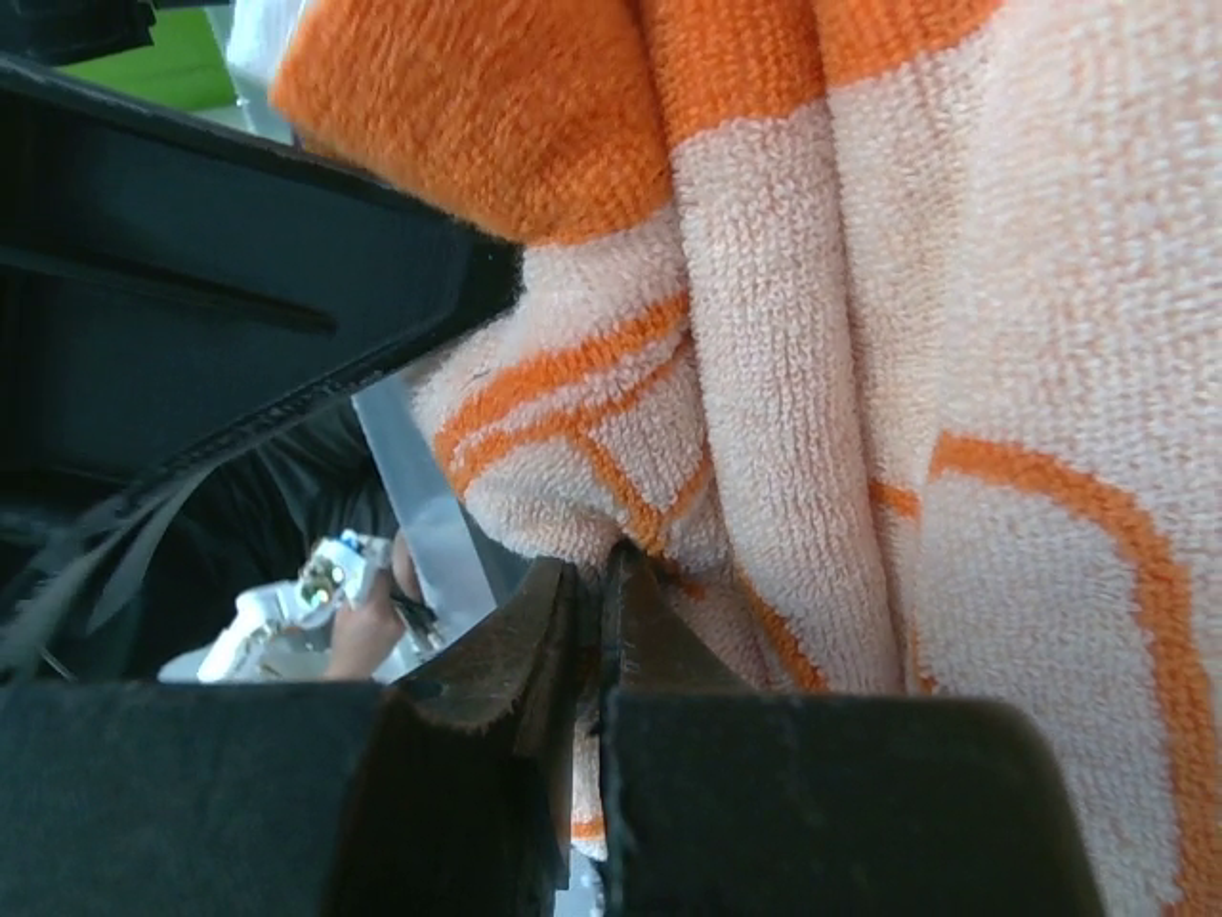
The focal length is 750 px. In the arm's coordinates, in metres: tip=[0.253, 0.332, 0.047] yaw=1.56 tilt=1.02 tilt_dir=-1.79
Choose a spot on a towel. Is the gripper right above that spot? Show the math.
Towel: at (860, 339)
Where the gripper would land: (719, 493)
Offset right in the image ≈ 0.028 m
Offset up in the image ≈ 0.053 m
Image right, in the arm's axes = (cos(yaw), sin(yaw)) = (cos(1.56), sin(1.56)) = (0.011, 1.000)
Image up, in the arm's axes = (-sin(yaw), cos(yaw)) = (-1.000, 0.011)
Move = offset right * image right + offset up * image up = 0.028 * (0.011, 1.000) + 0.053 * (-1.000, 0.011) = (-0.053, 0.029) m
New position = tip + move = (0.253, 0.332) + (-0.053, 0.029) = (0.200, 0.361) m
Distance to move = sqrt((-0.053)^2 + 0.029^2) = 0.060 m
Lined up (within 0.02 m)? 0.060 >= 0.02, so no
